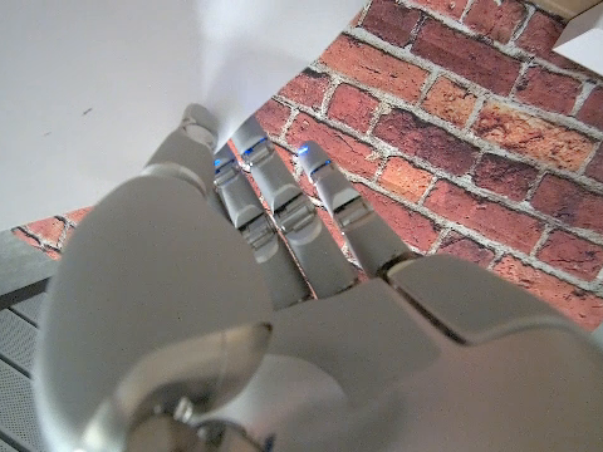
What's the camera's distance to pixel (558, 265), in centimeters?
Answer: 55.6 cm
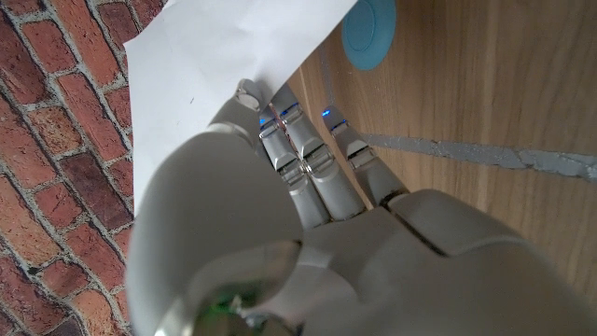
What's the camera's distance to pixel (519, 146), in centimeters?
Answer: 17.7 cm
